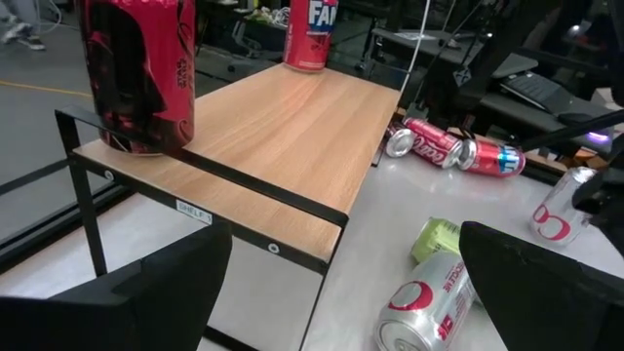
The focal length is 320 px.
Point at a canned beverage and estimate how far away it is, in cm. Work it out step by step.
Position in the image: (436, 144)
Edges: (422, 156), (436, 127)
Span in pixels = √((436 − 422)² + (156 − 127)²) = 32 px
True span ≈ 6.4 cm
Depth = focal length × true span / span in pixels = 320 × 6.4 / 32 = 64.0 cm
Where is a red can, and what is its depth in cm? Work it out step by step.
Position in the image: (310, 32)
Edges: (288, 31), (329, 37)
Span in pixels = √((329 − 288)² + (37 − 31)²) = 41 px
True span ≈ 6.1 cm
Depth = focal length × true span / span in pixels = 320 × 6.1 / 41 = 47.6 cm
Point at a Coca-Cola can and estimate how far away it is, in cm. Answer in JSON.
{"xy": [423, 313], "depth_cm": 27.2}
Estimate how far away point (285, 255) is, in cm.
19.7
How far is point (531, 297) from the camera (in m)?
0.075
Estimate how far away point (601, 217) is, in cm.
29.7
